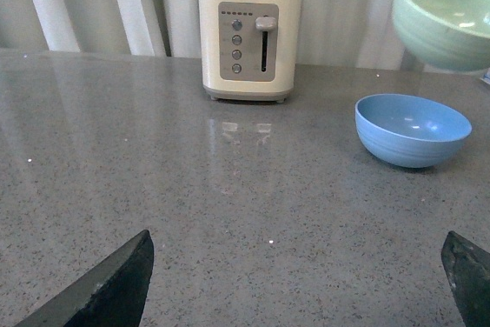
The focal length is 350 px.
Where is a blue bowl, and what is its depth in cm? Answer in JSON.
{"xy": [415, 121], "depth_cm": 46.6}
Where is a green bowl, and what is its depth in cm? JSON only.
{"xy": [440, 35], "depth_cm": 31.2}
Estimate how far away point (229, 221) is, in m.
0.326
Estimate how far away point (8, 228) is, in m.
0.306
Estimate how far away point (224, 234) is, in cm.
31.0
